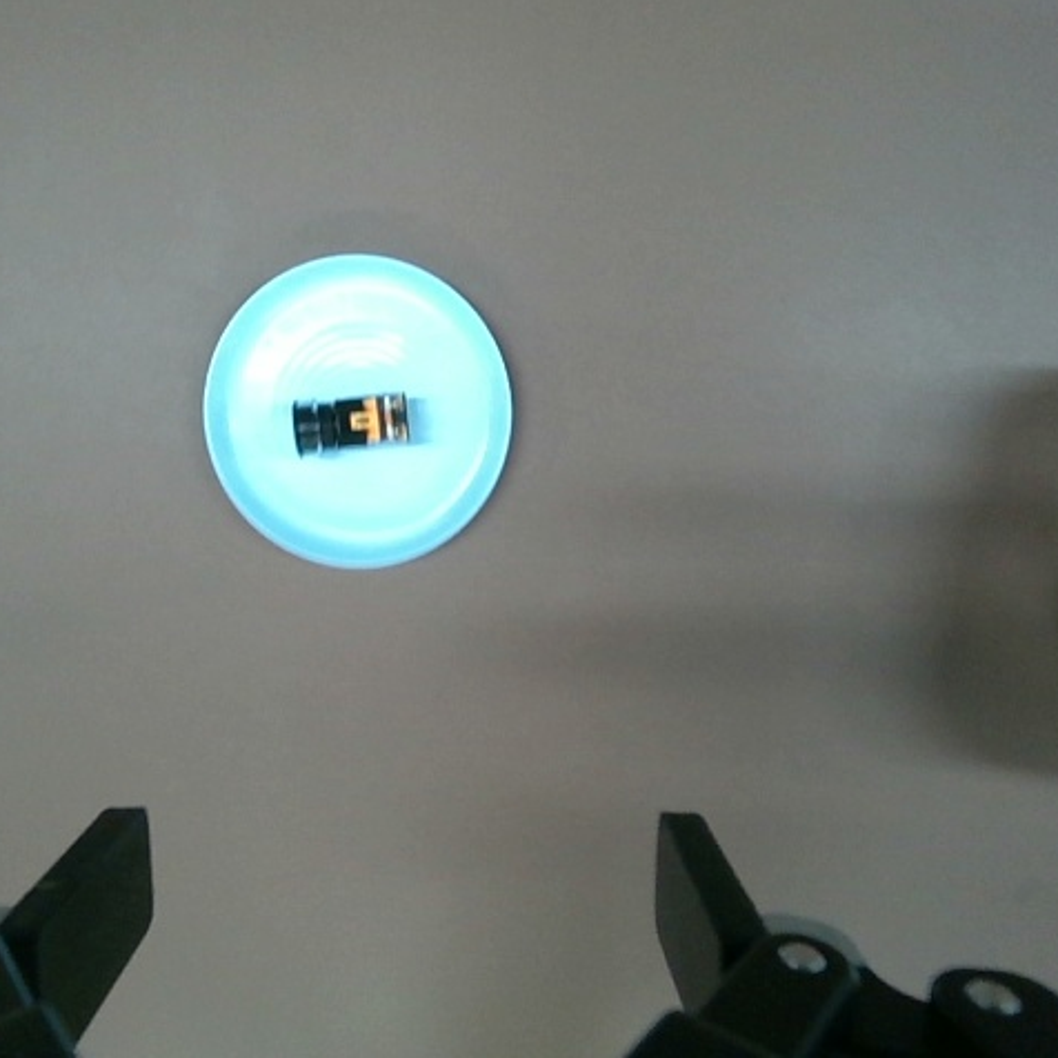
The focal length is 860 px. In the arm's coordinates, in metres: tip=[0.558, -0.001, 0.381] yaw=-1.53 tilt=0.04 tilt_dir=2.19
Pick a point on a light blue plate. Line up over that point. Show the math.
Light blue plate: at (350, 325)
Where the gripper would land: (460, 567)
Offset right in the picture ≈ -0.063 m
Offset up in the picture ≈ 0.149 m
Picture right, in the arm's axes = (cos(yaw), sin(yaw)) = (cos(-1.53), sin(-1.53)) = (0.041, -0.999)
Picture up, in the arm's axes = (-sin(yaw), cos(yaw)) = (0.999, 0.041)
Move = offset right × picture right + offset up × picture up = -0.063 × (0.041, -0.999) + 0.149 × (0.999, 0.041) = (0.146, 0.069) m
Target = tip + move = (0.558, -0.001) + (0.146, 0.069) = (0.704, 0.068) m
Length of the move = √(0.146² + 0.069²) = 0.161 m
Already lined up (within 0.02 m)? 0.161 ≥ 0.02, so no
